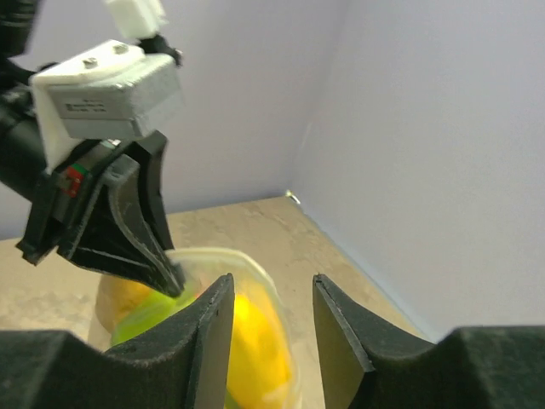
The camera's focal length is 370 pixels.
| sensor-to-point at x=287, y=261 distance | 80.6 centimetres |
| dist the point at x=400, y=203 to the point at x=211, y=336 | 73.0 centimetres |
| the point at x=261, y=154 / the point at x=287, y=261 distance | 28.5 centimetres |
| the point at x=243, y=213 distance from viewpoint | 91.2 centimetres |
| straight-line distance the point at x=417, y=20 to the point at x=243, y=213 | 54.8 centimetres |
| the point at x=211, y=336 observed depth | 9.0 centimetres |
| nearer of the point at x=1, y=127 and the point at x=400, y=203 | the point at x=1, y=127 |
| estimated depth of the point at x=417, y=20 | 68.2 centimetres |
